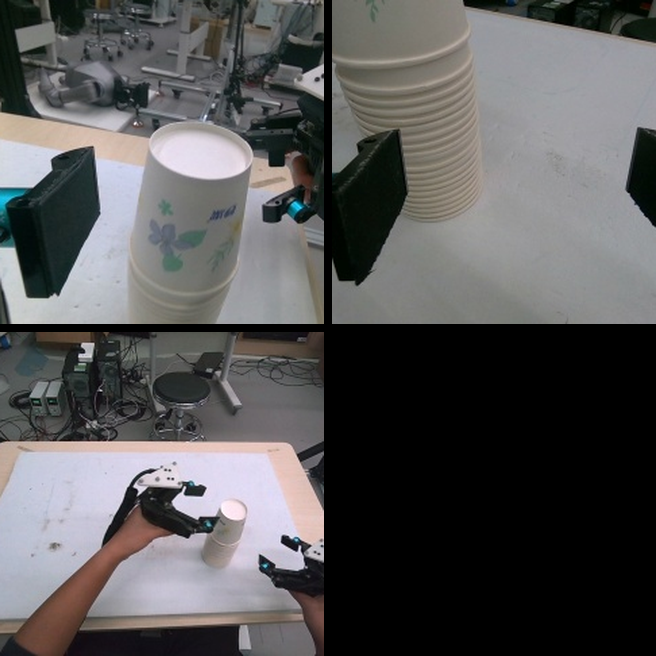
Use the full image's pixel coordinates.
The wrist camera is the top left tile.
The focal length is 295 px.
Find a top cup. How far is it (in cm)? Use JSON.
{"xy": [197, 195], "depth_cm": 13.6}
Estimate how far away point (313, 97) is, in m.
0.27
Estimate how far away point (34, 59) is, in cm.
253.8
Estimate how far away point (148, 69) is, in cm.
264.9
